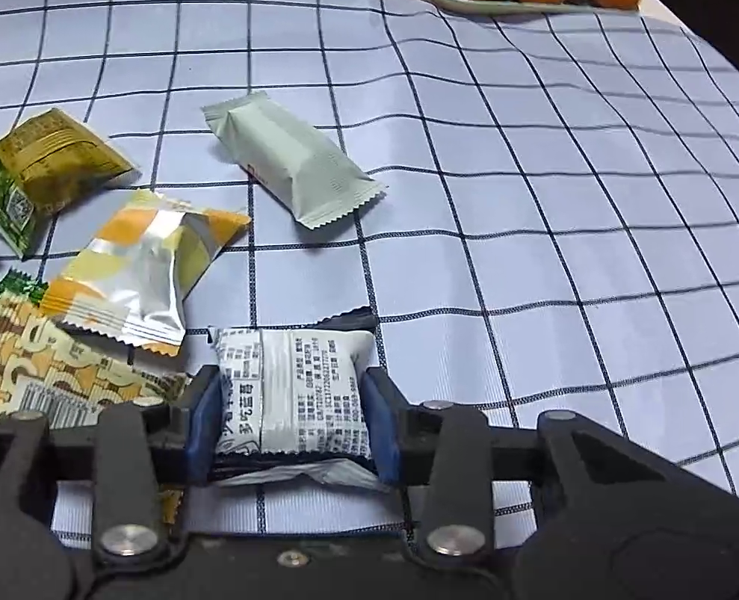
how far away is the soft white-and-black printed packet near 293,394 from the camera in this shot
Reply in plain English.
In camera coordinates, the soft white-and-black printed packet near 293,394 has a depth of 132 millimeters.
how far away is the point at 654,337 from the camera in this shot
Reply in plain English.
In camera coordinates, the point at 654,337 has a depth of 204 millimeters.
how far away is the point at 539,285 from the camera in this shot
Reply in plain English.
In camera coordinates, the point at 539,285 has a depth of 212 millimeters.
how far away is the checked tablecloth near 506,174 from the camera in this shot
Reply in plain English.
In camera coordinates, the checked tablecloth near 506,174 has a depth of 246 millimeters.
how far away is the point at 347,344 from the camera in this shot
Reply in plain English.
In camera coordinates, the point at 347,344 has a depth of 144 millimeters.
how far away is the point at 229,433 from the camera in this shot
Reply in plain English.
In camera coordinates, the point at 229,433 has a depth of 125 millimeters.
